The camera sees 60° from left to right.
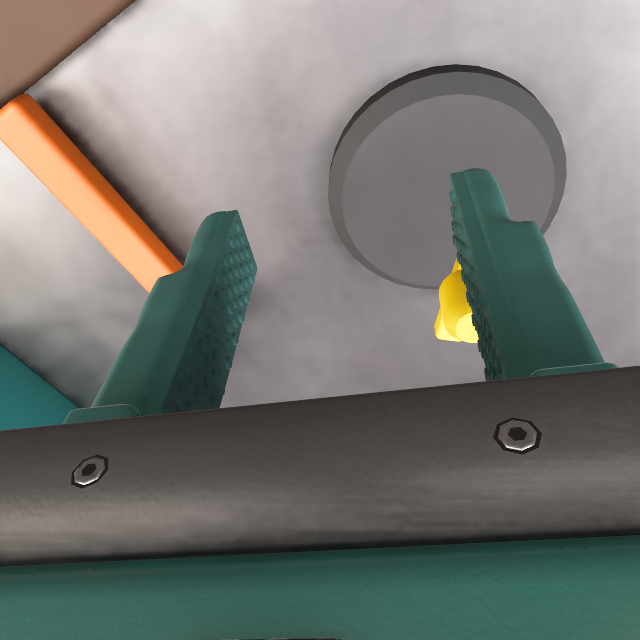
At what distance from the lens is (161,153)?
0.770 feet

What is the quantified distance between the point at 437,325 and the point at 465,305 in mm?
30

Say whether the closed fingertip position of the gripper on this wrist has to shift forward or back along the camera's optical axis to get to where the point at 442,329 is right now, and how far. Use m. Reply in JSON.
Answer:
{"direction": "forward", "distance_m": 0.035}

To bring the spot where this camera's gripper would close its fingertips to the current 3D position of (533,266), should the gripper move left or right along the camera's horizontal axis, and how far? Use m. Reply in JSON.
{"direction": "right", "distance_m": 0.032}

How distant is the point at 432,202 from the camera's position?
0.733 feet

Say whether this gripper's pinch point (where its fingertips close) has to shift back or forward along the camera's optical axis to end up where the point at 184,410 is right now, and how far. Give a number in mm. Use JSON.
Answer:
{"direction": "back", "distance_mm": 50}

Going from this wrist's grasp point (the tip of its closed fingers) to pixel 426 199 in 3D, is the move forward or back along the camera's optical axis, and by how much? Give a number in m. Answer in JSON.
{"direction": "forward", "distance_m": 0.073}

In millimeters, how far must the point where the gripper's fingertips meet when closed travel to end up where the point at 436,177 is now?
82

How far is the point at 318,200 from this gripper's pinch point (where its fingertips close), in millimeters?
97

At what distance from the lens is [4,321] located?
30.1 centimetres

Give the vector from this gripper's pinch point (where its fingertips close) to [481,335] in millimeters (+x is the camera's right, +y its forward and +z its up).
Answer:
(24, -45, -29)

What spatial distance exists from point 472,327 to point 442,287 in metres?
0.02

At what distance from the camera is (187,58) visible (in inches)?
8.27

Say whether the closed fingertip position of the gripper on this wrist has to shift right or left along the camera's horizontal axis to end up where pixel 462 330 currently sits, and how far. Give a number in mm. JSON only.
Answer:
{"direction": "right", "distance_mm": 35}

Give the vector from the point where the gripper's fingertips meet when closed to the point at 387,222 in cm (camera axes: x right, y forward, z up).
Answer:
(2.1, 8.0, 1.5)

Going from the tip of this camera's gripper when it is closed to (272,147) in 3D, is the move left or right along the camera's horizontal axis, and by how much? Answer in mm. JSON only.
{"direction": "left", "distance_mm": 27}

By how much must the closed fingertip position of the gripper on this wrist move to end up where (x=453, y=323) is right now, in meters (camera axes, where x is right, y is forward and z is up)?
(0.032, 0.011, -0.027)

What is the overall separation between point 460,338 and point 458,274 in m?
0.02

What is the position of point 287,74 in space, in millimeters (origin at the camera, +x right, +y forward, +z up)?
(-12, 211, 94)

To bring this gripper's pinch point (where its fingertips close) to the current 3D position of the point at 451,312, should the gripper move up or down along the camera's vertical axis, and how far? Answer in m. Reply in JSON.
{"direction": "down", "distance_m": 0.024}
